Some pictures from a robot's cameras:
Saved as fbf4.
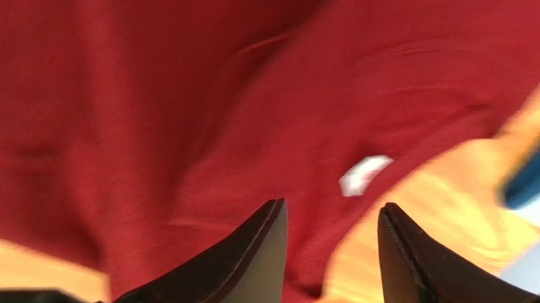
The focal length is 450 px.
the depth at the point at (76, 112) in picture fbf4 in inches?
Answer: about 6.4 in
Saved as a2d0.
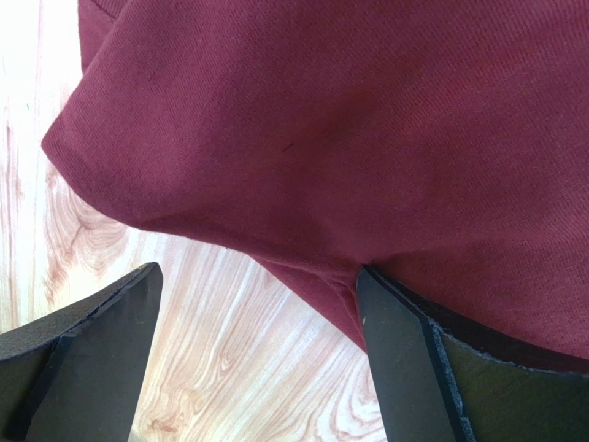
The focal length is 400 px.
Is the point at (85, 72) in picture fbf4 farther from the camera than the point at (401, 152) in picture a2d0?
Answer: yes
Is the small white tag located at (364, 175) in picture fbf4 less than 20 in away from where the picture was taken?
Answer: yes
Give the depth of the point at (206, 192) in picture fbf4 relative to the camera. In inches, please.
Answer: about 8.0 in
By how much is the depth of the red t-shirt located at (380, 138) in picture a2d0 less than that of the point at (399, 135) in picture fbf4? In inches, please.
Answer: 4.1 in
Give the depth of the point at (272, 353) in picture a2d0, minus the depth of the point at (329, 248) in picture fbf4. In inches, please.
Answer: -2.1 in
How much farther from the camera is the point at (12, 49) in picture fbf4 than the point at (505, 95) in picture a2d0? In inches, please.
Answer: 1.7 in
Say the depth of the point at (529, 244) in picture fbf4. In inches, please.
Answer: about 14.5 in
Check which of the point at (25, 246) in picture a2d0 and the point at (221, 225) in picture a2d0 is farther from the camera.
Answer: the point at (25, 246) in picture a2d0
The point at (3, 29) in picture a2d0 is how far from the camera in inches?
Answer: about 7.0 in
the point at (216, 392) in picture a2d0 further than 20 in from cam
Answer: no
